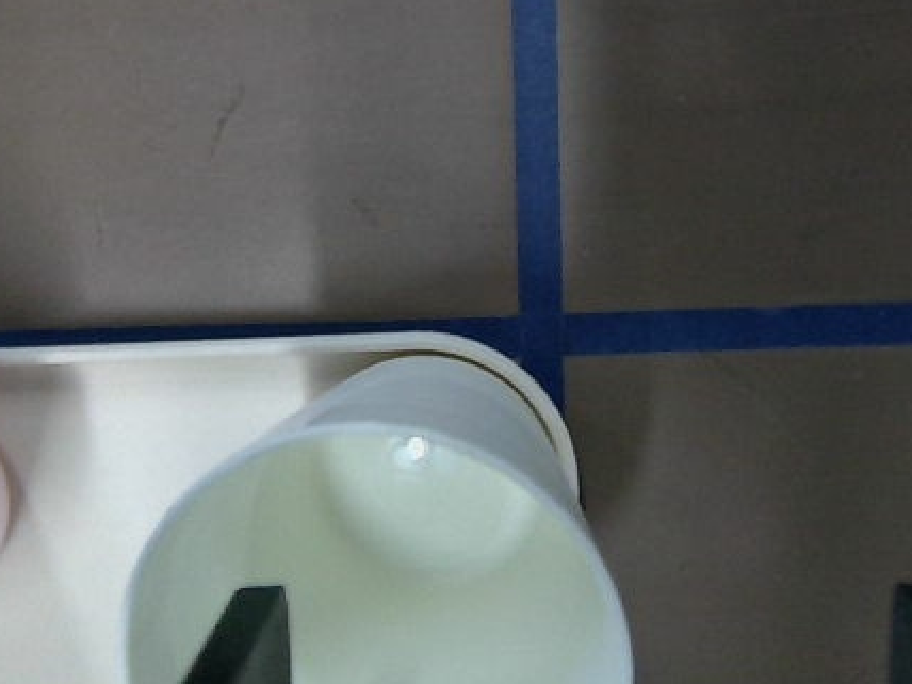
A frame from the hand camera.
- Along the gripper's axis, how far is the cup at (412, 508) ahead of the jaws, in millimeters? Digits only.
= 71
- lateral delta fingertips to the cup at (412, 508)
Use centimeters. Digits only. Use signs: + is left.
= +3.9
